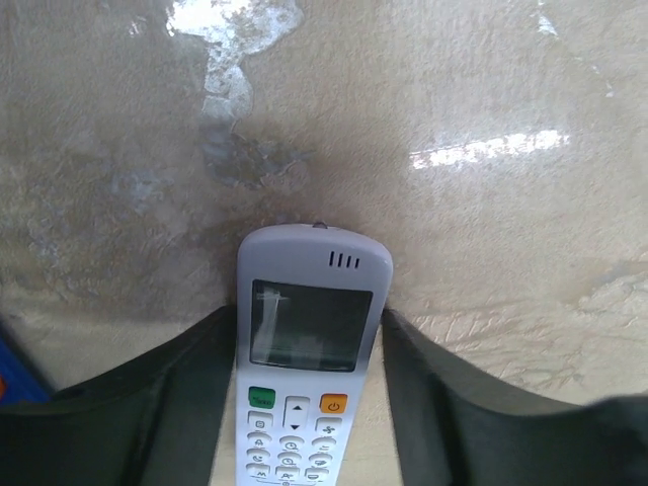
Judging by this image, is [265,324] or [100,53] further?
[265,324]

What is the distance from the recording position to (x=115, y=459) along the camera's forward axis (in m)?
0.062

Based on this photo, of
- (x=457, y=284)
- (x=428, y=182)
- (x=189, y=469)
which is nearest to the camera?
(x=189, y=469)

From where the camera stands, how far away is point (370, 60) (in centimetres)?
10.3

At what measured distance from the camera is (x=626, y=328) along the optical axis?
0.517ft

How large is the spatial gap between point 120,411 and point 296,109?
0.273 feet

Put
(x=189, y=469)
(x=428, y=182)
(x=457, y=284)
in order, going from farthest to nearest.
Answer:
(x=457, y=284) > (x=428, y=182) > (x=189, y=469)

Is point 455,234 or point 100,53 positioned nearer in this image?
point 100,53

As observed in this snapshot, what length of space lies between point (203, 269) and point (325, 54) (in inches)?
3.21

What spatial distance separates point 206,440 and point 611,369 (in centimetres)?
17.0

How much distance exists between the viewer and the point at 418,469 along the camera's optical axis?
0.277ft

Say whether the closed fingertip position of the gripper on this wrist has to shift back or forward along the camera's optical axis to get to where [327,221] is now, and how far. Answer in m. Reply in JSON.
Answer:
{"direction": "back", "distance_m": 0.019}

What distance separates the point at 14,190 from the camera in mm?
122

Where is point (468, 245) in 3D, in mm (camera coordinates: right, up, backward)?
(47, 0, -135)

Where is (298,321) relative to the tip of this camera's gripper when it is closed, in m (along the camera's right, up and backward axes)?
(-0.002, 0.001, 0.025)

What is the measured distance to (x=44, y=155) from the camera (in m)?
0.116

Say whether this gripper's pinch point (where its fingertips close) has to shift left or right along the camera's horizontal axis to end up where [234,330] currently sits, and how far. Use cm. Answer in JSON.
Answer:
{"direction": "left", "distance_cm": 2.5}

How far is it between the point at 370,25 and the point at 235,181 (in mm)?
57

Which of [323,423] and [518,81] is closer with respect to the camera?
[518,81]

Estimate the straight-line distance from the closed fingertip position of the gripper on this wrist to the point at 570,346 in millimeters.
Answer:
111

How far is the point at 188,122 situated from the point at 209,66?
0.054 ft

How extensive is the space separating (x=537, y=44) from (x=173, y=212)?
115 mm

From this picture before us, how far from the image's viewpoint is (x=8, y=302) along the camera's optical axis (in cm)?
14.6

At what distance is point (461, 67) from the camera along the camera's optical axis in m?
0.104

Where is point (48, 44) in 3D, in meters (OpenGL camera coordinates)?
(-0.072, 0.052, -0.100)

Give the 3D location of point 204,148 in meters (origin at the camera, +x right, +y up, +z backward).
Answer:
(-0.037, 0.029, -0.115)

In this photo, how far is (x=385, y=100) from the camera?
10.9 cm
